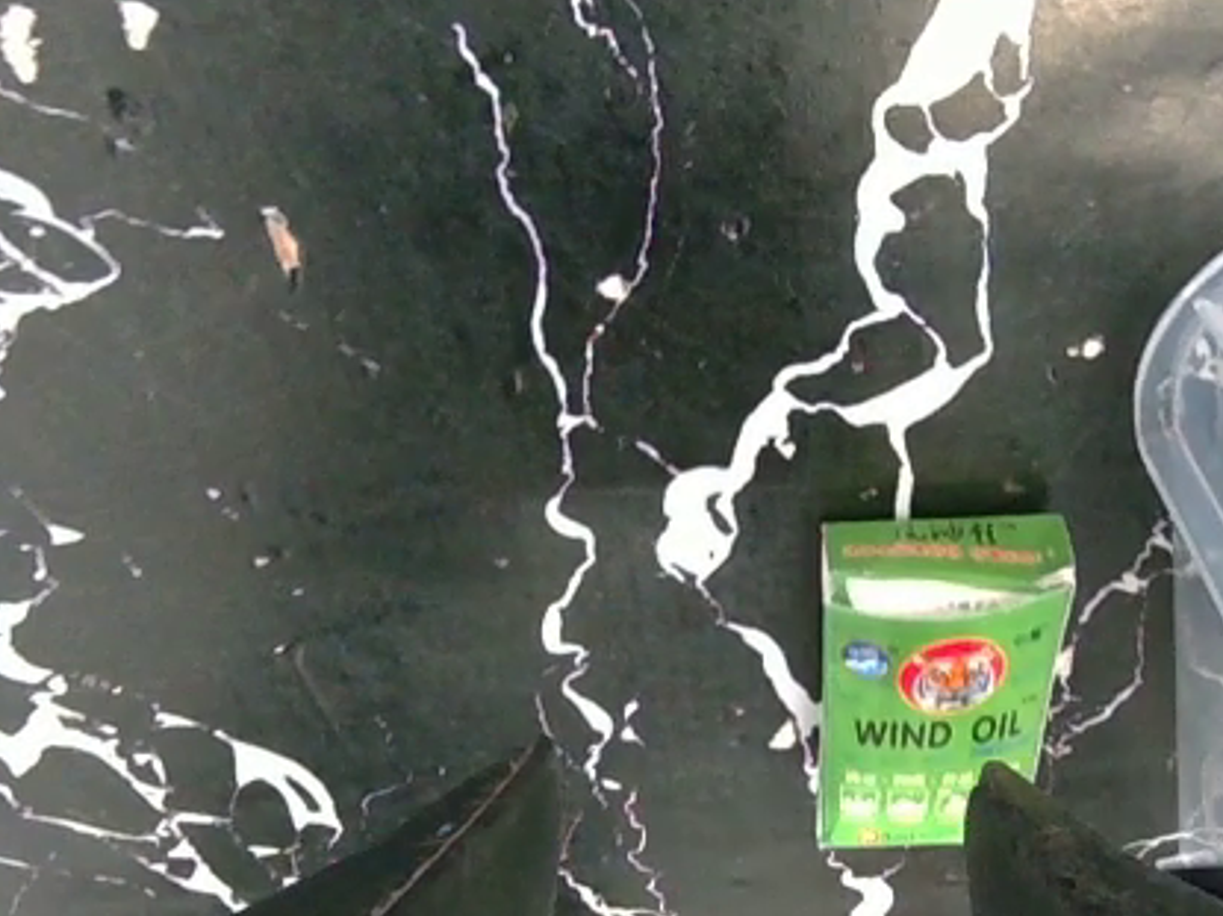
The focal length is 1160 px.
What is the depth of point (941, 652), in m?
0.157
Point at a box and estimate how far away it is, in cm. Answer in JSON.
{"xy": [947, 614], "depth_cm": 15.5}
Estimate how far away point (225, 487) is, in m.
0.151
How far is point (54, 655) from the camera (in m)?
0.169
